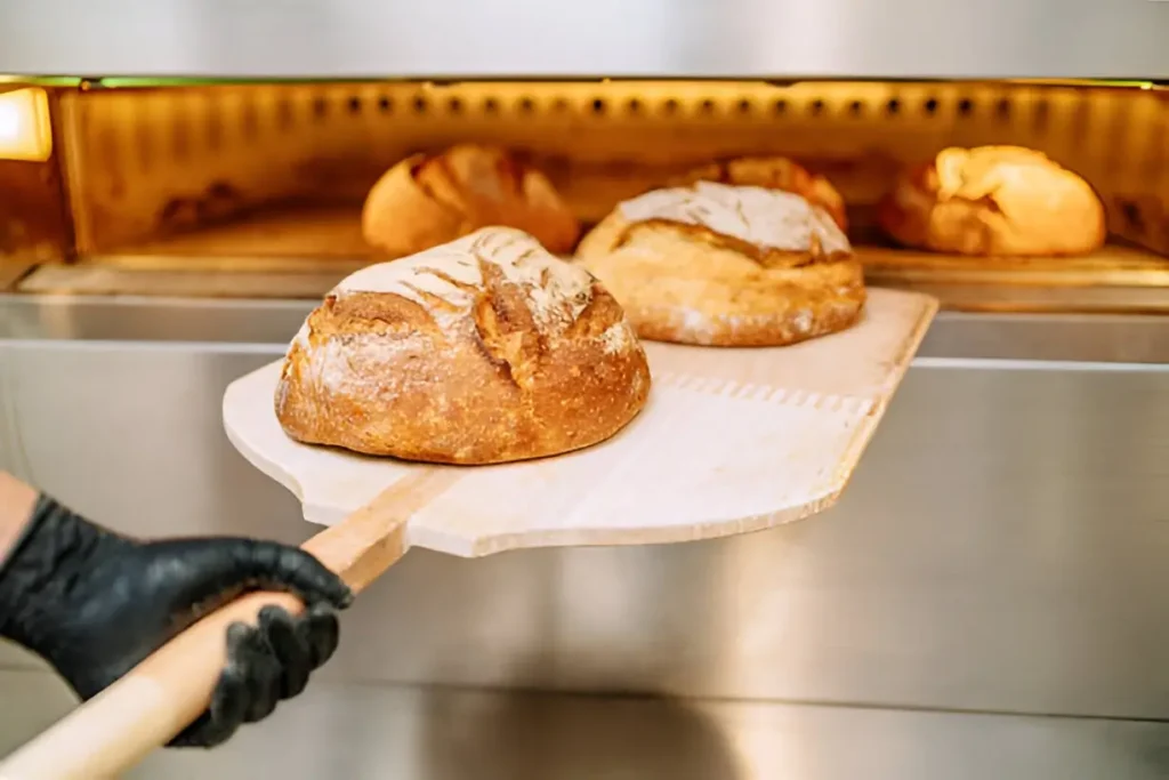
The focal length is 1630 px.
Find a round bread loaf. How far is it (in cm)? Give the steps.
Position in the image: (466, 358)
Edge pixels: (283, 372), (641, 347)
Apparent size = sqrt((641 - 283)^2 + (372 - 347)^2) = 359 px
Actual size ≈ 23.5 cm
Distance from the camera = focal length * actual size / apparent size = 1630 * 23.5 / 359 = 106.7 cm
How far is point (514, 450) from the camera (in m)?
1.05
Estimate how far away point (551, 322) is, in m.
1.08
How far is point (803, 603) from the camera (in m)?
1.35
